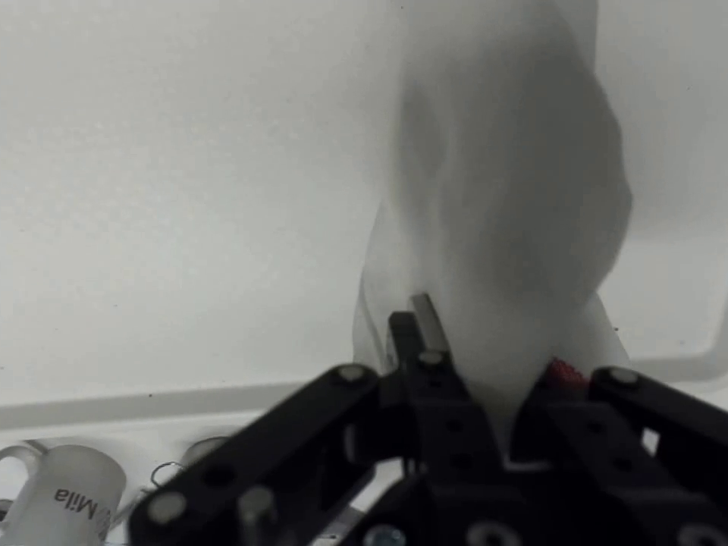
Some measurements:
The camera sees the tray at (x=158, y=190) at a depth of 35.9 centimetres.
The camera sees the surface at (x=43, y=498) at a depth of 43.3 centimetres.
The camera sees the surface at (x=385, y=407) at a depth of 12.0 centimetres.
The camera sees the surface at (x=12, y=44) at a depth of 30.7 centimetres.
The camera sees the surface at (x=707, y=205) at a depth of 38.5 centimetres.
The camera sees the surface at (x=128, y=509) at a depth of 51.5 centimetres.
